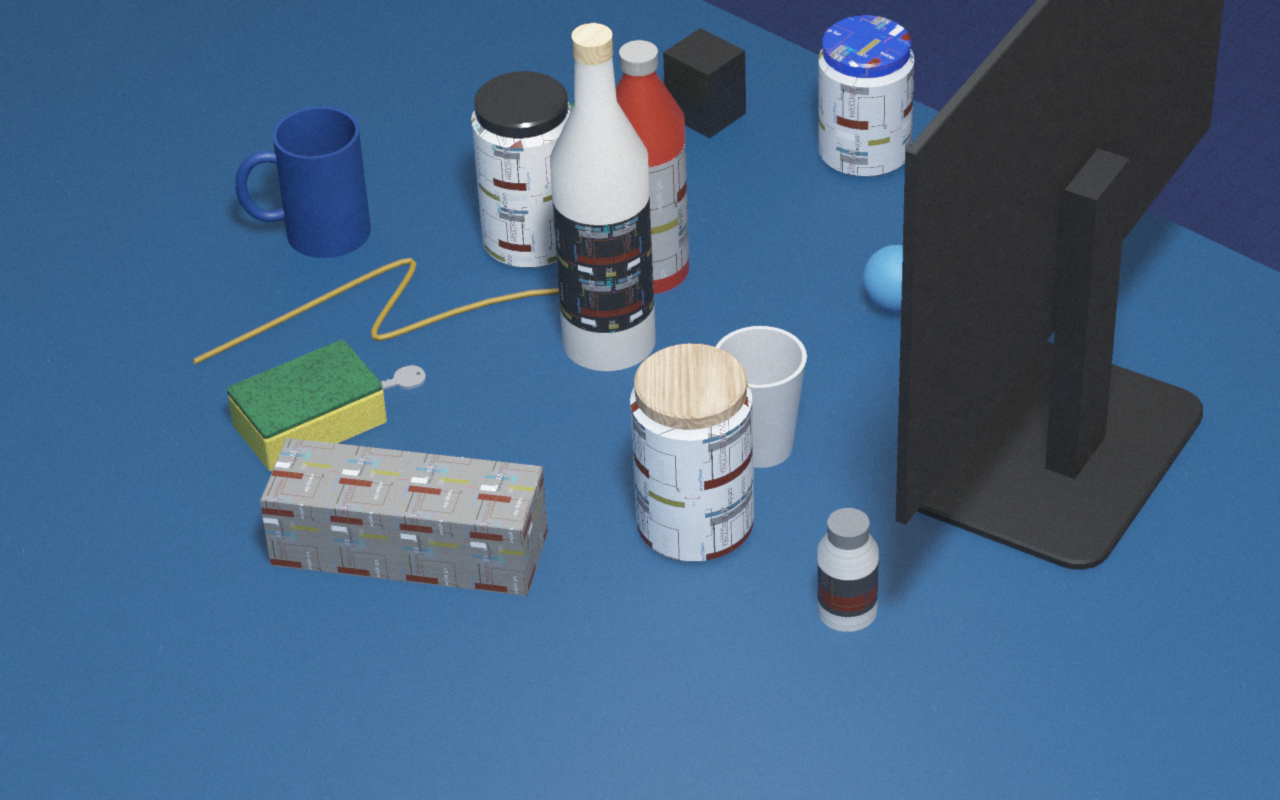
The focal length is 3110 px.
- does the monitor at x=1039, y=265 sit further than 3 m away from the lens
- No
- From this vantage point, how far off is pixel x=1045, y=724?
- Close to 2.2 m.
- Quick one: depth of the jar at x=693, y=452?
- It's 2.2 m away.
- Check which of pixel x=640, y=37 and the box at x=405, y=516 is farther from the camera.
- Pixel x=640, y=37.
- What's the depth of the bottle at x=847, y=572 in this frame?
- I'd estimate 2.2 m.
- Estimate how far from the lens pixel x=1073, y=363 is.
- Pixel x=1073, y=363 sits about 2.3 m away.
